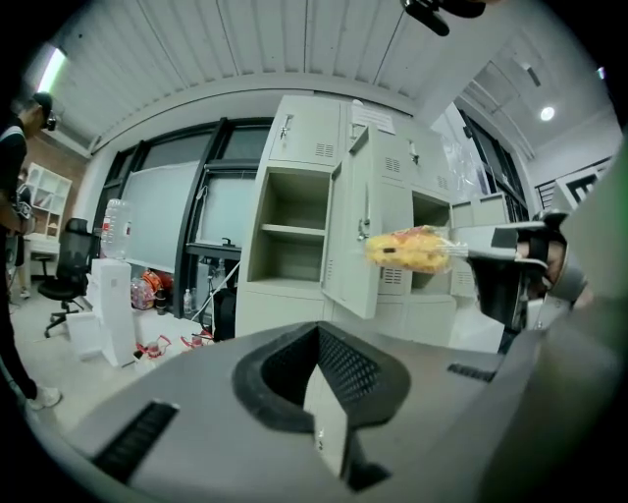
Looking from the camera, how much further away is point (x=359, y=130) than the open locker door near (x=350, y=237)? Tell me briefly.

20.3 centimetres more distance.

Range to point (x=263, y=226)? Tell me briefly.

52.0 centimetres.

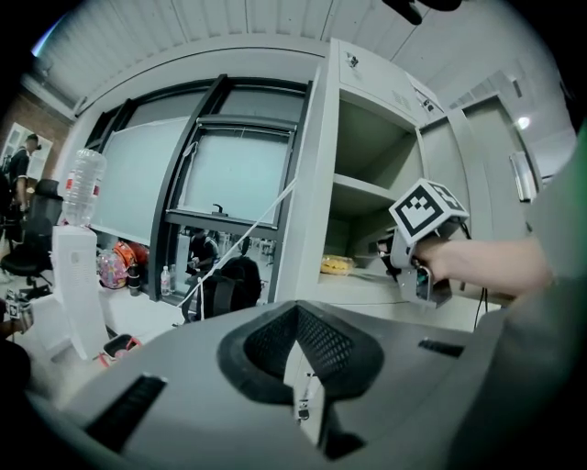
Looking from the camera, how much further away is point (x=291, y=123) than point (x=410, y=160)? Tell me briefly.

60.7 centimetres more distance.

Range to the packet near (x=337, y=264)? Tell me briefly.

28.8 centimetres.

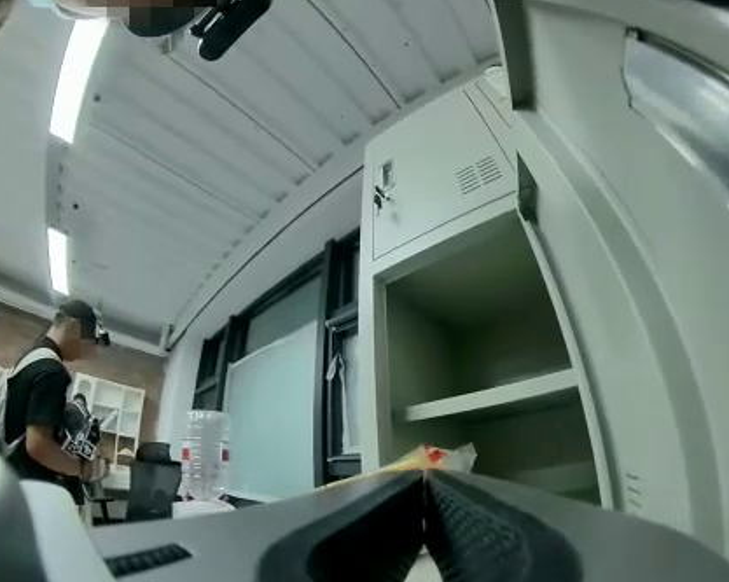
Looking from the camera, how much further away is point (x=336, y=144) than point (x=291, y=457)? Tell me briefly.

23.0 centimetres more distance.

Range to point (x=189, y=413)? Tell me briefly.

120.2 centimetres.

